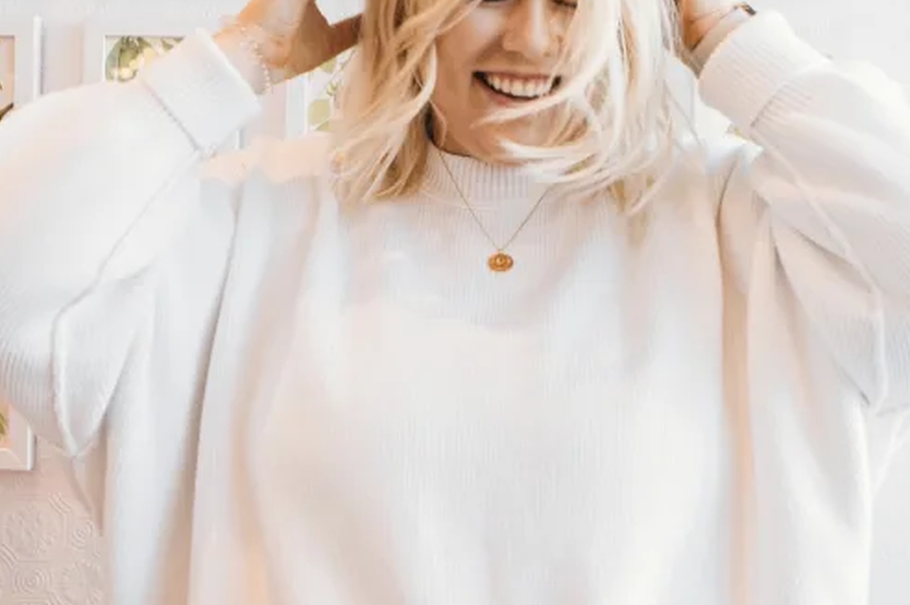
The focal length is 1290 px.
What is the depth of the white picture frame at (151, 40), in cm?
171.0
